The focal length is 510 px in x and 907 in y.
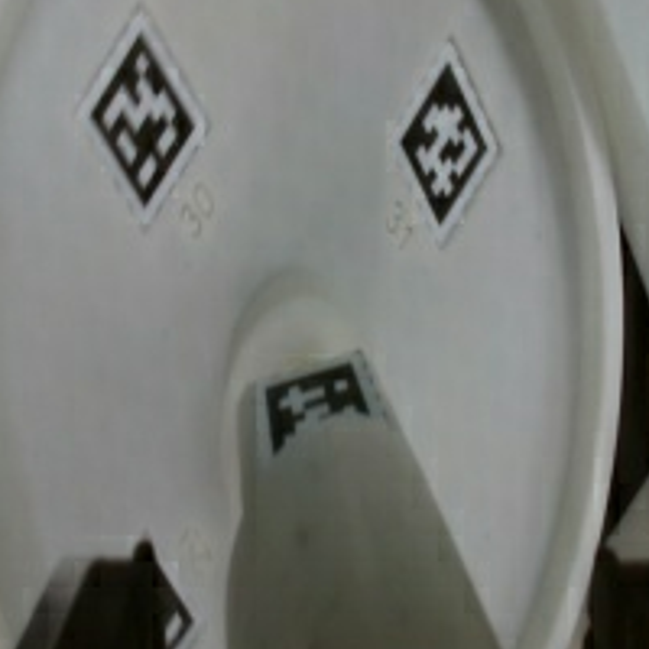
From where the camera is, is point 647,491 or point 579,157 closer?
point 579,157

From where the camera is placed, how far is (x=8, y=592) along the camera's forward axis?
0.506 feet

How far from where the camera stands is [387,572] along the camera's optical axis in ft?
0.225

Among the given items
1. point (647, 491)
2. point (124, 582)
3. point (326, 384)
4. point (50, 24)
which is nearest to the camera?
point (124, 582)

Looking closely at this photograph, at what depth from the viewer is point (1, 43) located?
13.2cm

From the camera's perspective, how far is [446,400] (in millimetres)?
166

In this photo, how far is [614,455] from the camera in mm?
179

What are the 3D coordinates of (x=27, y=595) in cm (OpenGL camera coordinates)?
(-8.8, -4.5, -15.6)

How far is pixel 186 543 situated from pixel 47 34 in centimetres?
9.0

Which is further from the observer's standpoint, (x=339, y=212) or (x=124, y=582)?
(x=339, y=212)

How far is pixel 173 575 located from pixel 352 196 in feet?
0.283

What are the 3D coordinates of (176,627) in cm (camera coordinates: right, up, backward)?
(-4.6, -5.4, -16.4)

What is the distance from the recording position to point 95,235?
0.481ft

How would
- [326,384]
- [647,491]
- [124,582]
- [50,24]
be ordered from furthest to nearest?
[647,491], [50,24], [326,384], [124,582]

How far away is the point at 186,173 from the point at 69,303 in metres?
0.039

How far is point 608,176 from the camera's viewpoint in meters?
0.151

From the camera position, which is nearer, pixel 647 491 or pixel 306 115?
pixel 306 115

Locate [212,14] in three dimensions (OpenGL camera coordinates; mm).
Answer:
(-31, 48, -144)

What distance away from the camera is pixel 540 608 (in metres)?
0.174

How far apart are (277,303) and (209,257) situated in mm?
22

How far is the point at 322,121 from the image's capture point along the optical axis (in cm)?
15.1

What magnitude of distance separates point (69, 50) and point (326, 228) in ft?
0.245

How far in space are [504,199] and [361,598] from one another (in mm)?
115
